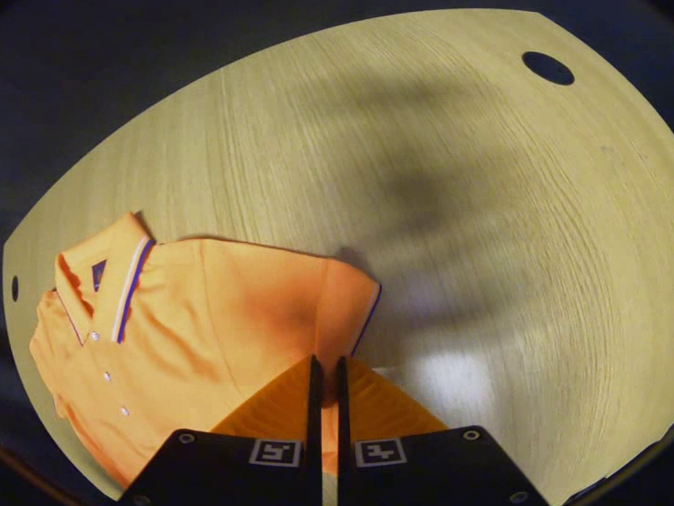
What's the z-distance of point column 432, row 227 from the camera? 6.7 in
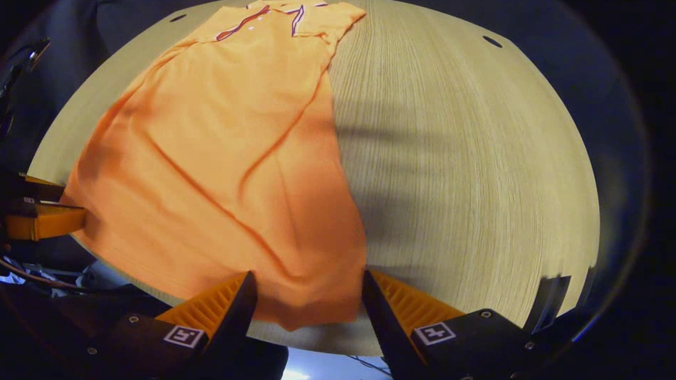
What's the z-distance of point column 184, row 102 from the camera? 7.3 in
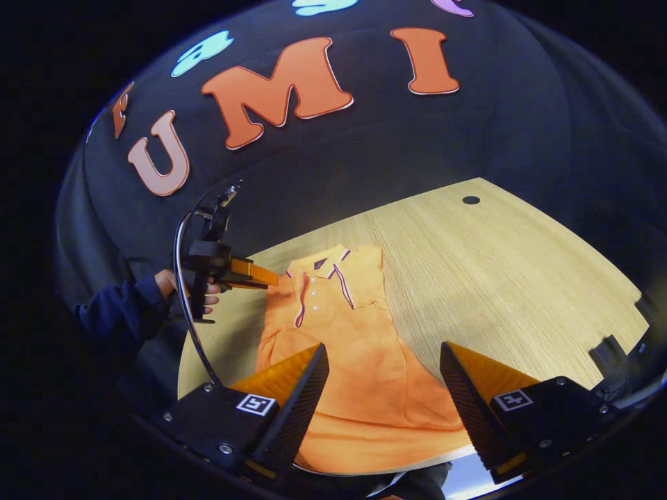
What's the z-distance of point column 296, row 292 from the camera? 19.8 in
